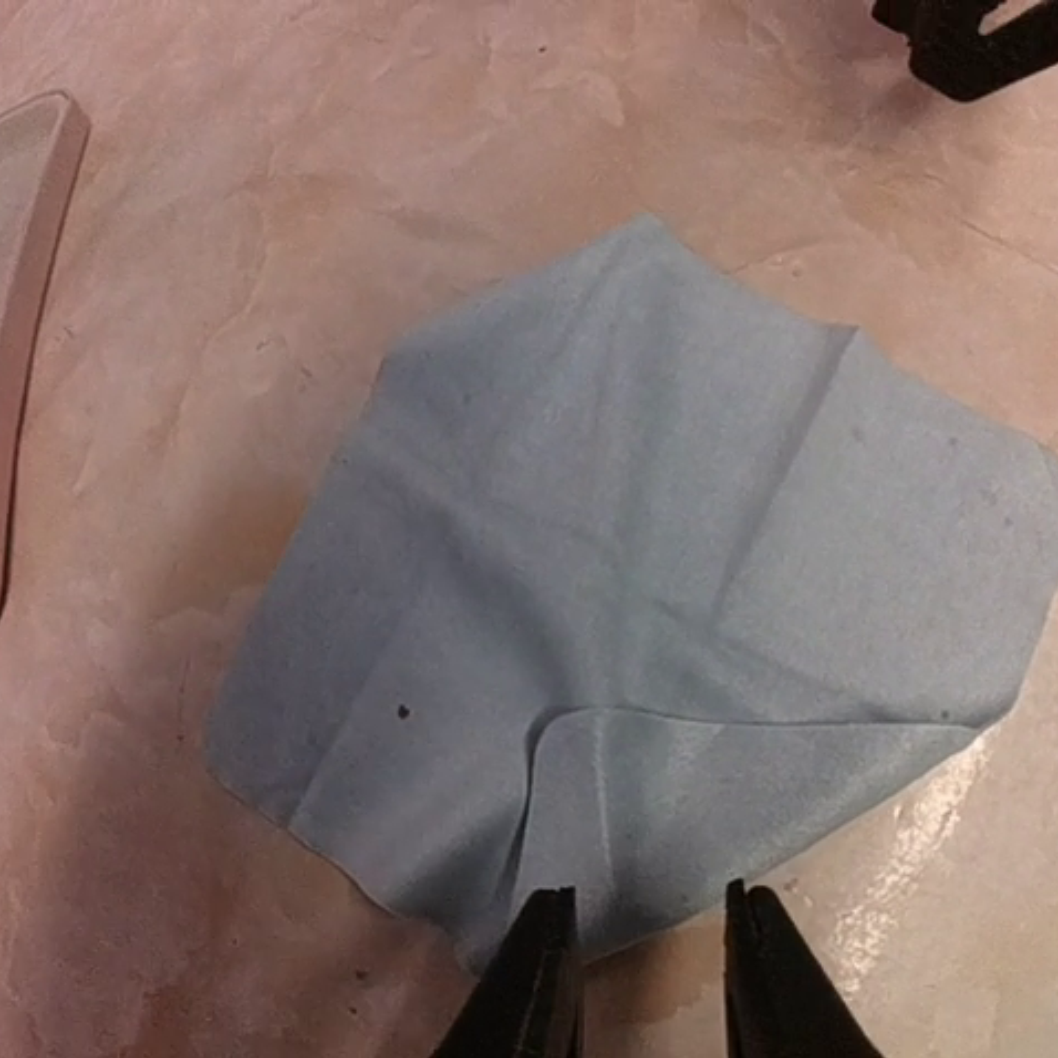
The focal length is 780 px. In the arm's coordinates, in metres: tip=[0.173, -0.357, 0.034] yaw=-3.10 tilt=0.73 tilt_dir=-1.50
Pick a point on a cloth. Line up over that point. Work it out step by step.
Cloth: at (651, 576)
Spot straight below the gripper: (655, 885)
Gap right in the image ≈ 0.000 m
Gap up in the image ≈ 0.052 m
Image right, in the arm's axes = (cos(yaw), sin(yaw)) = (cos(-3.10), sin(-3.10)) = (-0.999, -0.042)
Image up, in the arm's axes = (-sin(yaw), cos(yaw)) = (0.042, -0.999)
Move = gap right × image right + gap up × image up = 0.000 × (-0.999, -0.042) + 0.052 × (0.042, -0.999) = (0.002, -0.052) m
Goal = tip + move = (0.173, -0.357) + (0.002, -0.052) = (0.175, -0.409) m
Distance to move = √(0.002² + (-0.052)²) = 0.052 m
Lined up to begin with (within 0.02 m)? 0.052 ≥ 0.02, so no
